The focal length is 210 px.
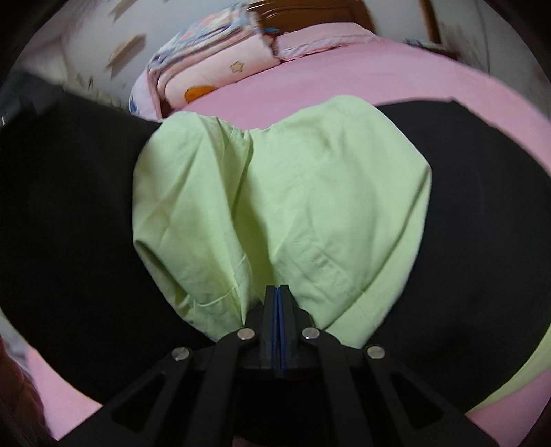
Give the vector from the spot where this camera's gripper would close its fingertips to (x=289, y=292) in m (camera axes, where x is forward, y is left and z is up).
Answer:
(-0.017, -0.006, 0.007)

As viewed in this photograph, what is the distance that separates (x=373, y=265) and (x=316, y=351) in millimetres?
66

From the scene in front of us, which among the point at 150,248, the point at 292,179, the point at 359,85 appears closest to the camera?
the point at 150,248

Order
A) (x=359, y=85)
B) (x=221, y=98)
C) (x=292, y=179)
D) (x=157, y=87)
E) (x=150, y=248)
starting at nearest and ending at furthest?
(x=150, y=248), (x=292, y=179), (x=359, y=85), (x=221, y=98), (x=157, y=87)

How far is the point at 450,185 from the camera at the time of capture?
116 millimetres

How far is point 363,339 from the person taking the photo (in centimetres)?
9.9

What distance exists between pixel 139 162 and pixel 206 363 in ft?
0.509

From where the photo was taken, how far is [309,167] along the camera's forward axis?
0.522ft

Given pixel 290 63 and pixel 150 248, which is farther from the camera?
pixel 290 63

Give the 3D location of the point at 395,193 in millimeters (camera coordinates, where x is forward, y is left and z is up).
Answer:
(125, -81, 30)

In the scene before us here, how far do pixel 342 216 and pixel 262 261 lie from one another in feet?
0.191

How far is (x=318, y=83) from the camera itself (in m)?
0.363

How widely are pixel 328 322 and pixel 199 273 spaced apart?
0.256 ft

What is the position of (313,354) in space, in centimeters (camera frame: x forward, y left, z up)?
(6.9, -1.4, -4.3)

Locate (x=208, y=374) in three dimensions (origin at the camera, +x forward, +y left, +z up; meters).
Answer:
(0.053, 0.021, -0.042)

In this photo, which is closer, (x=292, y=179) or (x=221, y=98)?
(x=292, y=179)

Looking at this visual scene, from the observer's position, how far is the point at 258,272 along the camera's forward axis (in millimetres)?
130

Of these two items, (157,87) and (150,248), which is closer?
(150,248)

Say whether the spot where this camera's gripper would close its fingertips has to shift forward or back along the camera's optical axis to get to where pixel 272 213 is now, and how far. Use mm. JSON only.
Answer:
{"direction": "forward", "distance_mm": 21}

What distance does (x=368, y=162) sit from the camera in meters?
0.144

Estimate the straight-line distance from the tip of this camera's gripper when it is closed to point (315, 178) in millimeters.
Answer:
87

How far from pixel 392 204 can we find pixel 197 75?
1.114 meters

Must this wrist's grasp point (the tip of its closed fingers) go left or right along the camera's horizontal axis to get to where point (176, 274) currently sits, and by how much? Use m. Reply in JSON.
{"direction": "left", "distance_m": 0.058}

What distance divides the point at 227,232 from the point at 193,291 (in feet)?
0.131

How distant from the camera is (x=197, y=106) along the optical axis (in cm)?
64.9

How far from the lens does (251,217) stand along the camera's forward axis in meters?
0.154

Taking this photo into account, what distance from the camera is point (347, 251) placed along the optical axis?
0.386 ft
